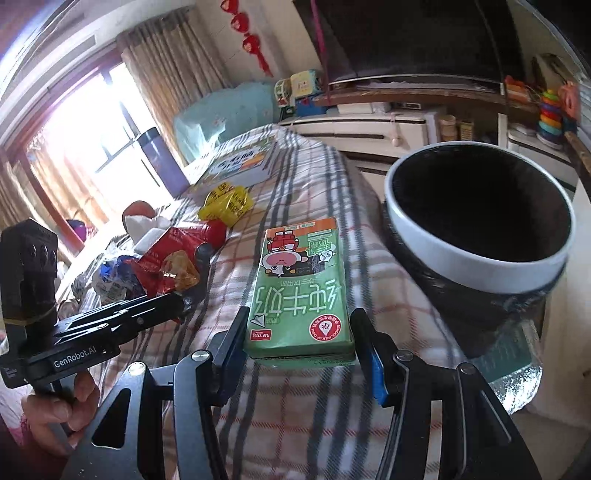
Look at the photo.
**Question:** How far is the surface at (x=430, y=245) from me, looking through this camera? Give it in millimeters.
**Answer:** About 133 millimeters.

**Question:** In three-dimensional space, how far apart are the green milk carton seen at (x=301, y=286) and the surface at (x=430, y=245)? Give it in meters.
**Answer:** Somewhere around 0.095 meters.

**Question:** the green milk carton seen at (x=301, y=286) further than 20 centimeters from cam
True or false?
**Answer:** False.

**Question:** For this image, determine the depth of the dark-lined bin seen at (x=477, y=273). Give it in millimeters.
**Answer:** Roughly 111 millimeters from the viewpoint.

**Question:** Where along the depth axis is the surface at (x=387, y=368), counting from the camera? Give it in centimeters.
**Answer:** Somewhere near 6.7 centimeters.

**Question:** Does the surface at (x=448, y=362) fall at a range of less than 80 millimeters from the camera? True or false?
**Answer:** False.

